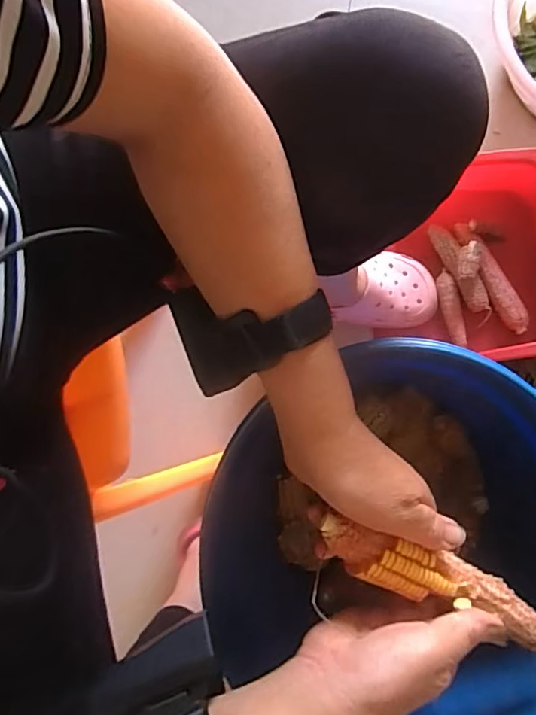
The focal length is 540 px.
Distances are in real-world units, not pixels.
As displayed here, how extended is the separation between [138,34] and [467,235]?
2.028ft

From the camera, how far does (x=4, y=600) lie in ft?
1.577

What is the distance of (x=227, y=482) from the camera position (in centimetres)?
70.6

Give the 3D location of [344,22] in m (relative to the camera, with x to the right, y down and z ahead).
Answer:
(0.043, -0.188, 0.284)

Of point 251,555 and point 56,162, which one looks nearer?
point 56,162

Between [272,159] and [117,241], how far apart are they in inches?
5.17

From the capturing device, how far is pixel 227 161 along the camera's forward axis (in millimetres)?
267

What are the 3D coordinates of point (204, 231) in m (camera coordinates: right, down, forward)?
(-0.032, -0.067, 0.288)

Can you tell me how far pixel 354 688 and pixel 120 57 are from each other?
33.3 cm

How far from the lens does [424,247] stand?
78.3cm

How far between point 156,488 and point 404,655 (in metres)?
0.389

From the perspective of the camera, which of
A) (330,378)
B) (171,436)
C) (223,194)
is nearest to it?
(223,194)

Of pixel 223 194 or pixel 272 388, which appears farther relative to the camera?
pixel 272 388

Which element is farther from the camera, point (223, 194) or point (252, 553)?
point (252, 553)

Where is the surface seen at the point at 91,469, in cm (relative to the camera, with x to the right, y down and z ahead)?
(-15.5, 9.7, 54.0)

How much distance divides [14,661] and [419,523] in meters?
0.320

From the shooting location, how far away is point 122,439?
54.2cm

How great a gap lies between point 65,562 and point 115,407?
13.1 centimetres

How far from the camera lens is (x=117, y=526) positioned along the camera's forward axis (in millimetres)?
814

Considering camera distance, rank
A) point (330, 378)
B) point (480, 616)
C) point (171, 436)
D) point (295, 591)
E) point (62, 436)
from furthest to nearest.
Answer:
point (171, 436) > point (295, 591) > point (62, 436) > point (480, 616) > point (330, 378)

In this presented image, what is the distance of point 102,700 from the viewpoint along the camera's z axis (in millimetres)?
329

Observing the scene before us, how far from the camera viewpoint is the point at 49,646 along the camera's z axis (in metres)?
0.465

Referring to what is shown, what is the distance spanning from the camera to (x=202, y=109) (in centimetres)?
25.5
